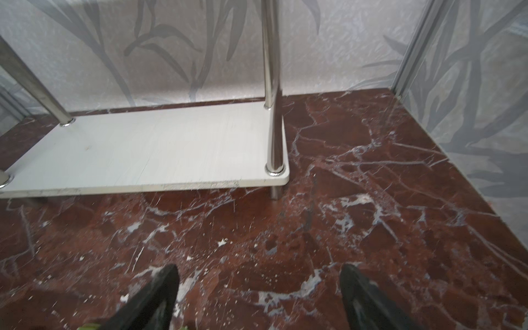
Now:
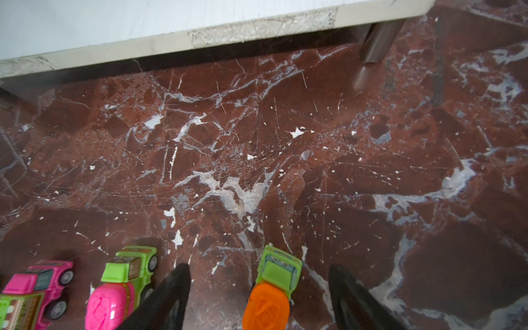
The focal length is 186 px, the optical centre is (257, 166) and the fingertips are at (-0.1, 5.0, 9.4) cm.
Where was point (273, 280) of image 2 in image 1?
out of view
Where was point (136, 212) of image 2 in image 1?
[101, 297]
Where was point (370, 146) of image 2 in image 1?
[263, 256]
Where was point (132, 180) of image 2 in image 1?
[106, 270]
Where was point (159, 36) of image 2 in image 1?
[146, 185]
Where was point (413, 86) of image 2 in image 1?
[295, 216]
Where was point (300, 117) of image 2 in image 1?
[226, 231]
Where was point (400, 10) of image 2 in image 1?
[270, 183]
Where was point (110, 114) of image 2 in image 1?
[106, 218]
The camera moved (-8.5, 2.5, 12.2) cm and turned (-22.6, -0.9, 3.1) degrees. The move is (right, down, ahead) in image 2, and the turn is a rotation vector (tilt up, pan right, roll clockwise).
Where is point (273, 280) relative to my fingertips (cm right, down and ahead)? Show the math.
Match in image 1: out of view, so can't triangulate
Estimated depth ≈ 11.8 cm
Right of the camera ≈ 1.0 cm
Down from the camera ≈ 6.8 cm
From the fingertips = (right, down, depth) − fingertips = (1.0, 6.8, 11.8) − (-0.1, 5.0, 9.4) = (1.1, 1.8, 2.4) cm
Would closing now pinch that exact spot? no
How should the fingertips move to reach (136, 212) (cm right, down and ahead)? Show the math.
Match in image 1: (101, 297)
Lens distortion: small
With the camera's turn undone = (101, 297) rotated by (22.6, 0.9, -3.1) degrees = (136, 213)
Disparity in y = 213 − 212 = 1 px, too small to triangulate
Estimated depth ≈ 17.8 cm
Right of the camera ≈ -11.5 cm
Down from the camera ≈ 4.2 cm
From the fingertips = (right, down, depth) − fingertips = (-11.5, 4.2, 17.8) − (-0.1, 5.0, 9.4) = (-11.4, -0.8, 8.4) cm
Would closing now pinch that exact spot? no
